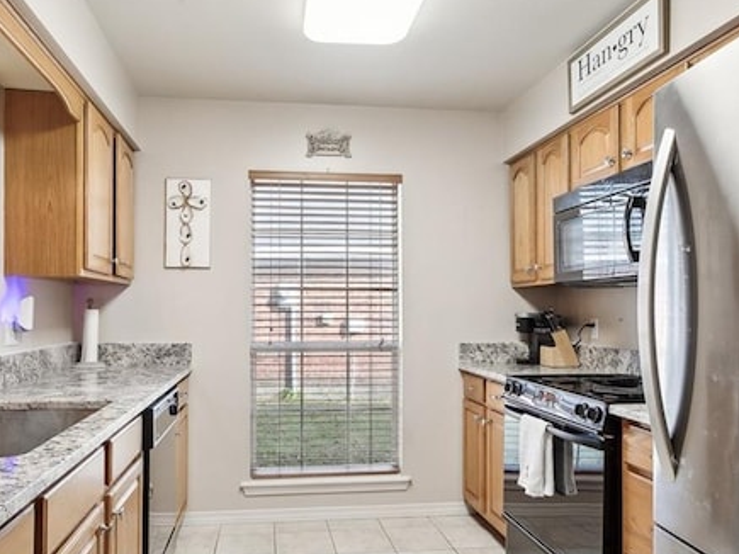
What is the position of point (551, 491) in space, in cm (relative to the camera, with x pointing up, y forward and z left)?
(-87, 220, -73)

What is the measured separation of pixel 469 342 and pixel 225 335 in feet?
5.04

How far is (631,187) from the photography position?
2.34m

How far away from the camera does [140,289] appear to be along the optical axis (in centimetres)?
307

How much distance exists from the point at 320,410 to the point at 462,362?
3.11ft

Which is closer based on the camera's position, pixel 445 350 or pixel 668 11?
pixel 668 11

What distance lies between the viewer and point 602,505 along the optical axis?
1929mm

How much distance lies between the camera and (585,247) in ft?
8.76

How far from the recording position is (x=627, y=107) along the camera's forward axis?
2.46 m

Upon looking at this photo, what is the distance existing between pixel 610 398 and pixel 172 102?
2.81 meters

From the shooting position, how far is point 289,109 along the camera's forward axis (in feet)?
10.8

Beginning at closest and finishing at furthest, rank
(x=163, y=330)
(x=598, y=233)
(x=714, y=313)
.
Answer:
1. (x=714, y=313)
2. (x=598, y=233)
3. (x=163, y=330)

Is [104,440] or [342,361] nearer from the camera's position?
[104,440]

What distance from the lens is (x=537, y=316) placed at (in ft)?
10.9

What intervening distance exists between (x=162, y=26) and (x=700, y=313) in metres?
2.36

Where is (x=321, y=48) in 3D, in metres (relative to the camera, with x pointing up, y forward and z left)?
(1.10, 2.60, 0.24)

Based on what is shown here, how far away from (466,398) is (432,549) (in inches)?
35.9

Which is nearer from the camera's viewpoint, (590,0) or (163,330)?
(590,0)

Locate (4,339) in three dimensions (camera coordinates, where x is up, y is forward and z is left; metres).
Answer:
(-0.27, 2.14, 1.57)

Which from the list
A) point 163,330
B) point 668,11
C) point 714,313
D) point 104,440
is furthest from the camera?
point 163,330

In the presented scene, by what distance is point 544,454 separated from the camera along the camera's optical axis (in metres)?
2.24

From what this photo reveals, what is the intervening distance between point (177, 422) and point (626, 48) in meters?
2.65

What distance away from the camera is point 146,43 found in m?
2.51
